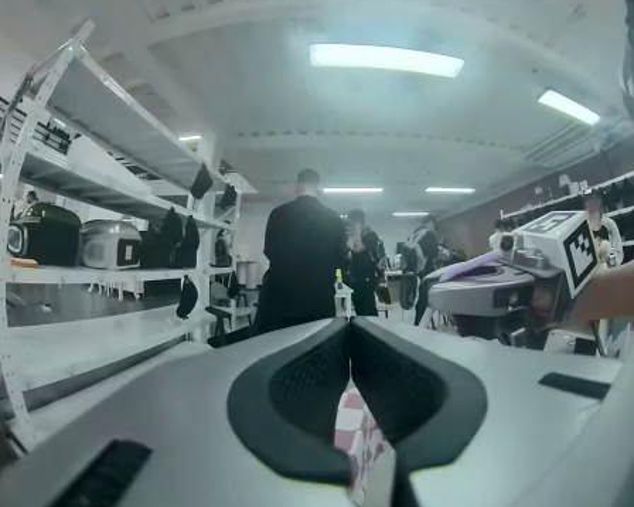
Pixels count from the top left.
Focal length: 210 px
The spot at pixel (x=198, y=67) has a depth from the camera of 153 centimeters.
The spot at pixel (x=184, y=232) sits 139 centimeters from the camera.
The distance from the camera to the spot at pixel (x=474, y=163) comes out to 323 centimeters.
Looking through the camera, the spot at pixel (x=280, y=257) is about 137 centimeters away.
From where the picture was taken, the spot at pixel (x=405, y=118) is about 230 centimeters away.
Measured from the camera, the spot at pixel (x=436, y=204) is 478 centimeters away.
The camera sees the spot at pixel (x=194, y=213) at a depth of 151 centimeters.
